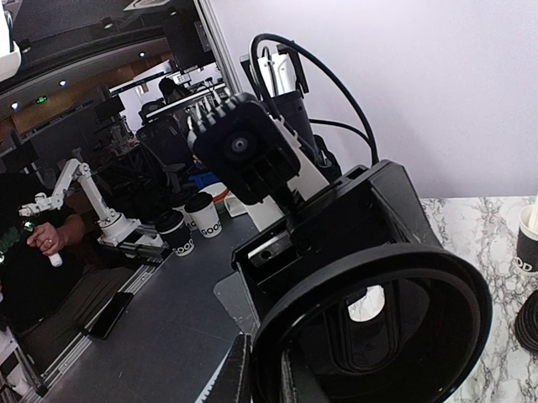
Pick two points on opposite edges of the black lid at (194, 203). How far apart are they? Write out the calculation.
Real size: about 8.5 cm
Endpoints: (185, 209), (210, 195)
Size in pixels = sqrt((210 - 185)^2 + (209 - 195)^2) = 29 px
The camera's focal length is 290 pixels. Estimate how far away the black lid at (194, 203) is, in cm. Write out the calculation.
Depth = focal length * real size / size in pixels = 290 * 8.5 / 29 = 85.0 cm
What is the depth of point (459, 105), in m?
0.553
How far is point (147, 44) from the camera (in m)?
4.334
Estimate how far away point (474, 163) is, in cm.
60.1
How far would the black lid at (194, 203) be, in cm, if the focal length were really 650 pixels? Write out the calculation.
Depth = focal length * real size / size in pixels = 650 * 8.5 / 29 = 190.5 cm
